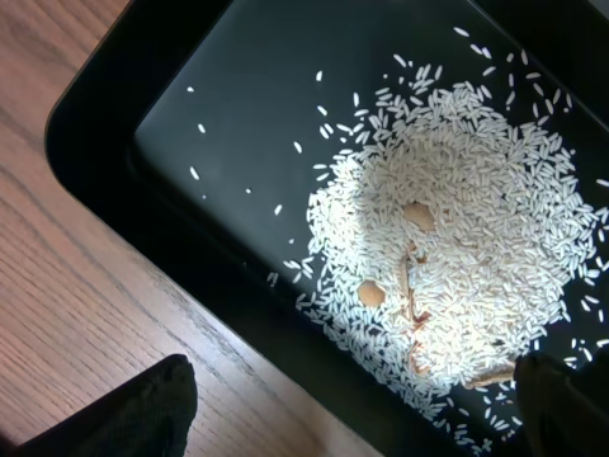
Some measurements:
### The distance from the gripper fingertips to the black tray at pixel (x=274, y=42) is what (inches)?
I'd put it at 6.3 in.

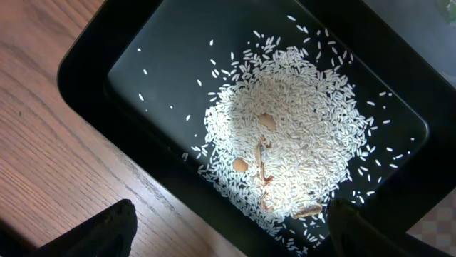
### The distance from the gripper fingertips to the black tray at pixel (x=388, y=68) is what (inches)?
I'd put it at 6.7 in.

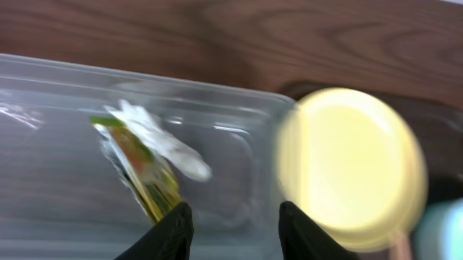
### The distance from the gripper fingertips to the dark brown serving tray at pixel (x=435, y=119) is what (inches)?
I'd put it at 14.2 in.

